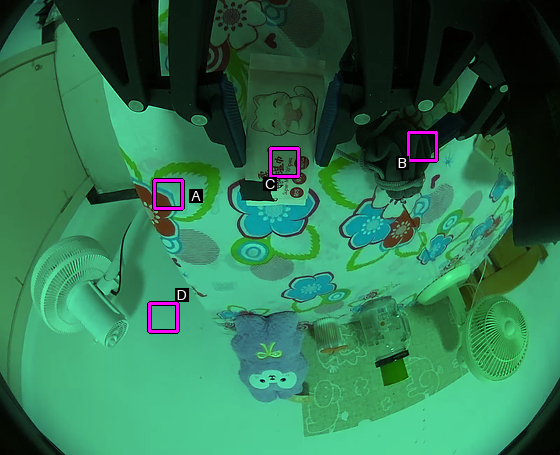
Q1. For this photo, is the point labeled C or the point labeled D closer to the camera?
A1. Closer: the point labeled C

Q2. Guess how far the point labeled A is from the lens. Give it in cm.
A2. 17.3 centimetres.

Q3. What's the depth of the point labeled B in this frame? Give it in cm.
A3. Depth: 12.8 centimetres.

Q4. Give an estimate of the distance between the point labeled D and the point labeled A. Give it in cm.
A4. About 49.7 centimetres, straight-line.

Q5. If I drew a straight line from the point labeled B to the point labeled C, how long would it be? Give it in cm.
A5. They're about 10.4 centimetres apart.

